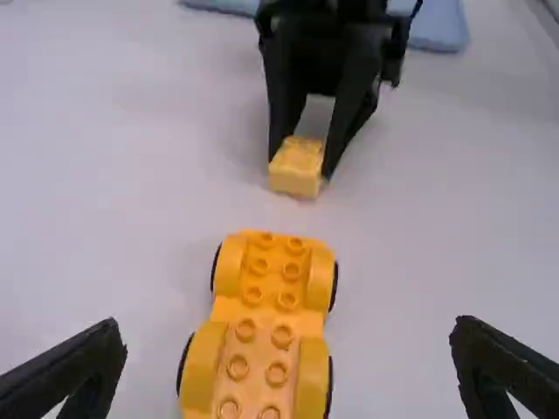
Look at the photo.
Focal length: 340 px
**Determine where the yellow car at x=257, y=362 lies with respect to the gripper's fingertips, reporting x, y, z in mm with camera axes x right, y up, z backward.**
(-13, -26, -43)

